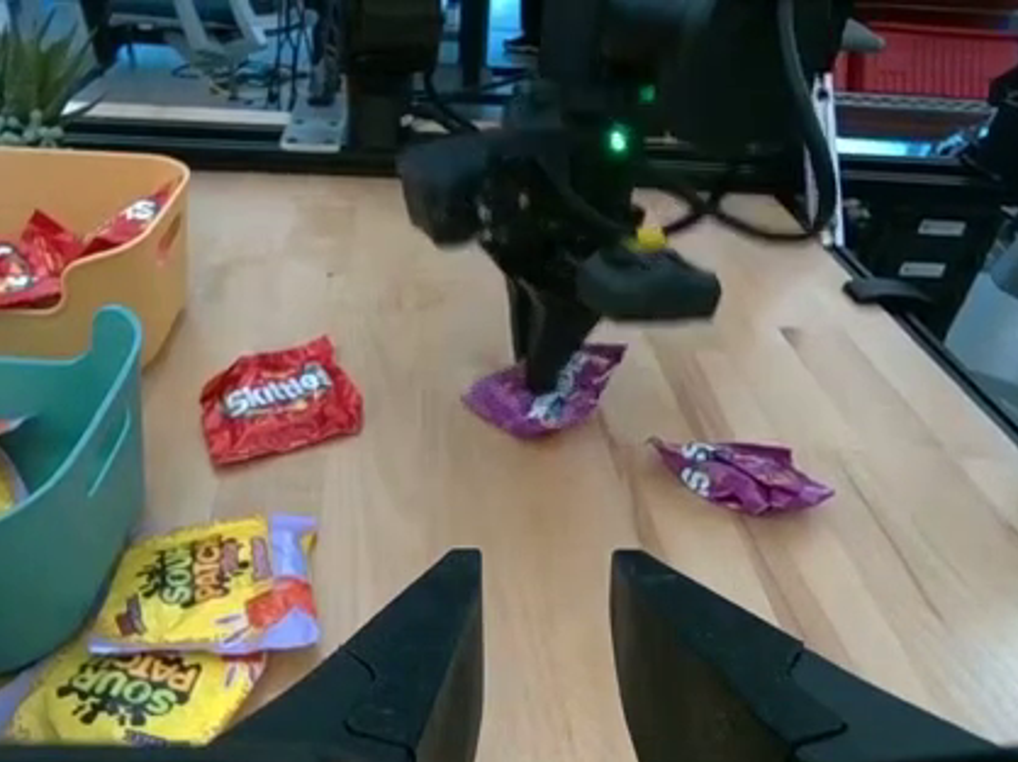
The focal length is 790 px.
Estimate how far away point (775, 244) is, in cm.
63.6
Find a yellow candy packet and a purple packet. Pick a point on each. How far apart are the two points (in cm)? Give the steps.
Yellow candy packet: at (208, 587), depth ≈ 29.5 cm
Purple packet: at (744, 475), depth ≈ 37.0 cm
Gap in the image plane ≈ 22.8 cm
Depth gap = 37.0 - 29.5 = 7.5 cm
Straight-line distance = √(gap in the image plane² + depth gap²) = √(22.8² + 7.5²) = 24.0 cm
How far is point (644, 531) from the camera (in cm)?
35.6
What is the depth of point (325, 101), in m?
0.757
